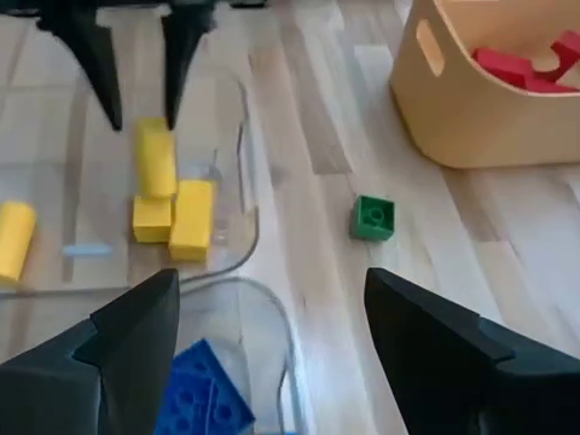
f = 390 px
Judging by the wrist camera, the tool tip reaches alignment with the blue block seen at (230, 415) by moving down.
Counting only the direction the gripper points, the blue block seen at (230, 415) is ahead of the jaw tips by 8.6 centimeters.
Horizontally, the green block seen at (371, 225) is offset from the gripper to the right.
